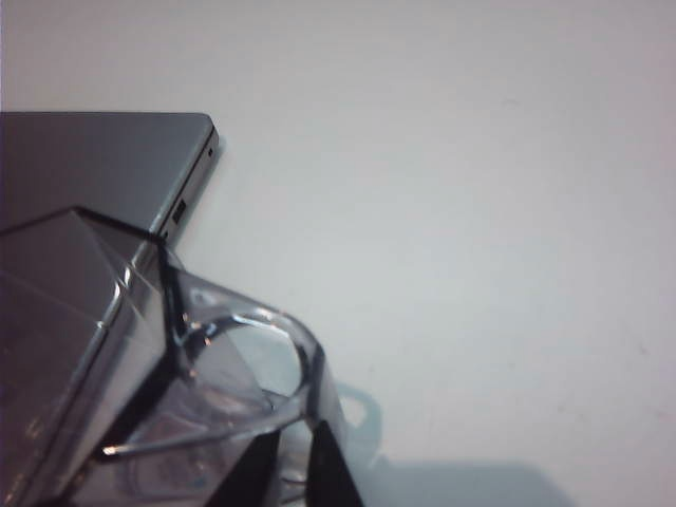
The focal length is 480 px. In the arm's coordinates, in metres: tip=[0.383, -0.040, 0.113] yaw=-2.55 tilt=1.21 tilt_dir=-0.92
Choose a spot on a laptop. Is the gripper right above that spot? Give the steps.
Laptop: at (107, 158)
Where the gripper would land: below the picture
Gap right in the picture ≈ -0.141 m
Gap up in the picture ≈ 0.177 m
Picture right, in the arm's axes = (cos(yaw), sin(yaw)) = (cos(-2.55), sin(-2.55)) = (-0.830, -0.558)
Picture up, in the arm's axes = (-sin(yaw), cos(yaw)) = (0.558, -0.830)
Move = gap right × picture right + gap up × picture up = -0.141 × (-0.830, -0.558) + 0.177 × (0.558, -0.830) = (0.216, -0.068) m
Goal = tip + move = (0.383, -0.040) + (0.216, -0.068) = (0.599, -0.108) m
Length of the move = √(0.216² + (-0.068)²) = 0.226 m
Lined up (within 0.02 m)? 0.226 ≥ 0.02, so no
